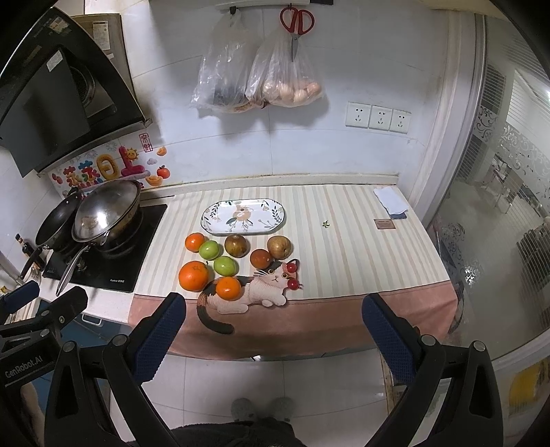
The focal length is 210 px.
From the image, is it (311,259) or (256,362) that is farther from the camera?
(256,362)

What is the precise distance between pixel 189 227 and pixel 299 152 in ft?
1.574

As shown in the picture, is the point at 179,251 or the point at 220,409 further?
the point at 220,409

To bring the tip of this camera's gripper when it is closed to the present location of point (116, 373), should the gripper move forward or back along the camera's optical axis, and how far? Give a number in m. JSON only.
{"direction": "back", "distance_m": 0.082}

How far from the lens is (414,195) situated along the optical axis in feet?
2.448

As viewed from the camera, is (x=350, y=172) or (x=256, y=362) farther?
(x=256, y=362)

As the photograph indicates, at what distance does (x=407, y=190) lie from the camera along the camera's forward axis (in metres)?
0.799

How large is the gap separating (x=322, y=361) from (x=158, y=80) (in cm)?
150.8

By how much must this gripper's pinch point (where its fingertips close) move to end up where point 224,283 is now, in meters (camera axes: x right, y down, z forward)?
(-0.121, 0.086, 0.375)

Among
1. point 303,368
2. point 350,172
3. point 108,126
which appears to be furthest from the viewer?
point 303,368

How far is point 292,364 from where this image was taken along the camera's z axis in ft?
3.434

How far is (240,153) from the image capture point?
0.734m

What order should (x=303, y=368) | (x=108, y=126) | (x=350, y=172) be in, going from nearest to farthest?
(x=108, y=126)
(x=350, y=172)
(x=303, y=368)

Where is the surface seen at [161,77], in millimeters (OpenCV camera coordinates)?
(-361, -507, 473)

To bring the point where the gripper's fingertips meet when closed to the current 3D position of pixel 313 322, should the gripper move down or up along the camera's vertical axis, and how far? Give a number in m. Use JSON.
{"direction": "down", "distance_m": 0.173}

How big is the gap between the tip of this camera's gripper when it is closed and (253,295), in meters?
0.418

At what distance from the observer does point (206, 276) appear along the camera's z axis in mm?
525

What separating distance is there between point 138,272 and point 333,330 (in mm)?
602

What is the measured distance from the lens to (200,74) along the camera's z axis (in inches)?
15.96

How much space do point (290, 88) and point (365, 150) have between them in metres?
0.395

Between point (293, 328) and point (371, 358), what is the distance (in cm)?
94.3

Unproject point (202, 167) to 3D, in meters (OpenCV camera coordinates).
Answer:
(-0.274, -0.259, 0.768)

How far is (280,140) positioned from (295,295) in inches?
20.38

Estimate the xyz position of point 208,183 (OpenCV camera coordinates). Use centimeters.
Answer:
(-26.2, -20.4, 81.5)

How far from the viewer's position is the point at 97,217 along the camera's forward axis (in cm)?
50.5

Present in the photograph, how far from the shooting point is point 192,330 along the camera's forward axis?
0.465 m

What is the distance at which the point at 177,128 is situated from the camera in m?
0.632
